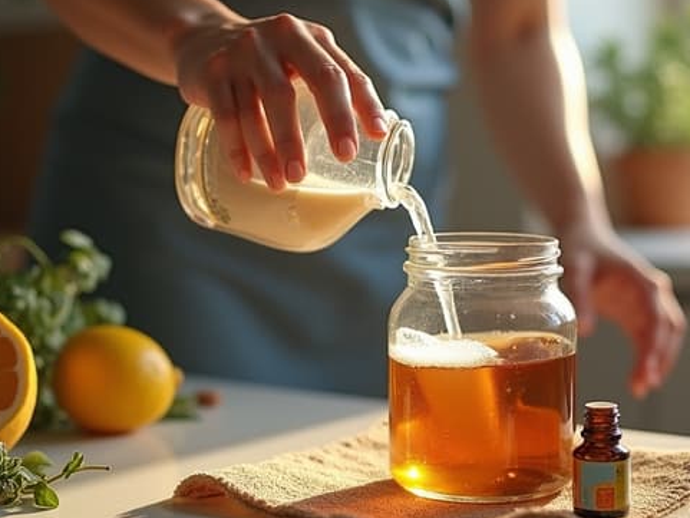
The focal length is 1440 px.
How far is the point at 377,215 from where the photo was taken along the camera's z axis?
1670 millimetres

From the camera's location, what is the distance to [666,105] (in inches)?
97.4

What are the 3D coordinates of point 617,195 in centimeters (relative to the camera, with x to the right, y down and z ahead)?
(50, -12, 265)

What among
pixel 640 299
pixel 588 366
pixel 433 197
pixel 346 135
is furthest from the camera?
pixel 588 366

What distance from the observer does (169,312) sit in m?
1.54

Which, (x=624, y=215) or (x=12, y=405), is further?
(x=624, y=215)

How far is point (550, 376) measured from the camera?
0.93 meters

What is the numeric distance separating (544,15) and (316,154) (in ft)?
2.94

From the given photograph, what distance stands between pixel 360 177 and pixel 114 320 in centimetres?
37

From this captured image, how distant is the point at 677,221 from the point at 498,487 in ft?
5.60

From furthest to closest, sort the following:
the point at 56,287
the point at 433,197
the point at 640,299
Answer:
the point at 433,197, the point at 640,299, the point at 56,287

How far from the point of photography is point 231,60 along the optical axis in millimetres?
935

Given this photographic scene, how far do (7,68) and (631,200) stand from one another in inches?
61.6

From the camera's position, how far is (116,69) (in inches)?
62.8

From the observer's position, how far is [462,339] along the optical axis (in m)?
0.95

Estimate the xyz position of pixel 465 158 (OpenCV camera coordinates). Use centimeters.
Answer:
(22, -18, 258)

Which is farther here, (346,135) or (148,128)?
(148,128)

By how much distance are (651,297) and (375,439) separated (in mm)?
434

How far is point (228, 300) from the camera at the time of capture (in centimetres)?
157

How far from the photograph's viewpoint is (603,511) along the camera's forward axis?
0.89m

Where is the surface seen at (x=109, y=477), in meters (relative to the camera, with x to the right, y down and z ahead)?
(-0.17, 0.16, 1.05)

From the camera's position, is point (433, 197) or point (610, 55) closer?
point (433, 197)

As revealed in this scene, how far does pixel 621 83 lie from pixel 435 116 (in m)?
0.86
